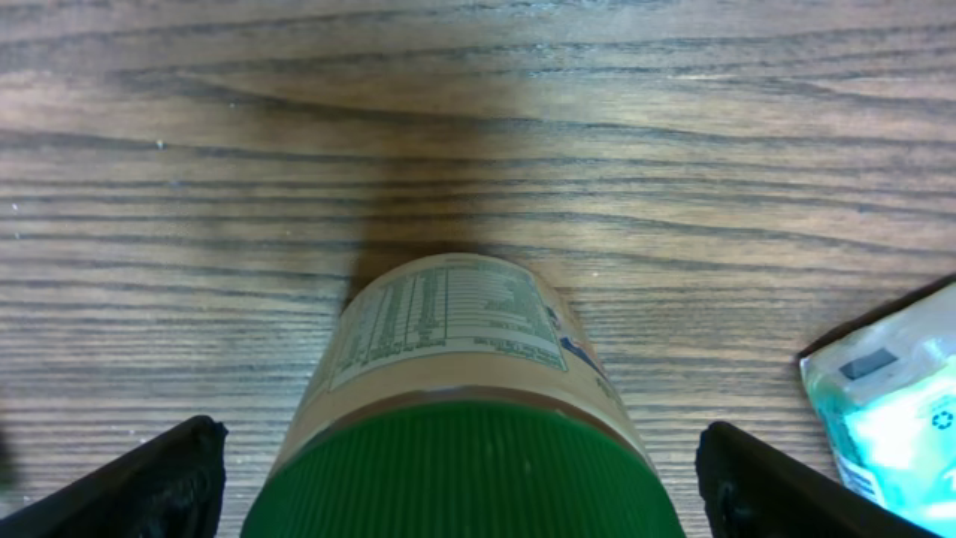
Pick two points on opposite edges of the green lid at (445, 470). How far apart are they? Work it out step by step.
Real span ≈ 5.2 cm
Edge pixels: (283, 470), (649, 470)
Span in the image = 649 - 283 = 366 px
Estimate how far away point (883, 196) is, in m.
0.12
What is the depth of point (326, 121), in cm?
10.9
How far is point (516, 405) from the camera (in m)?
0.07
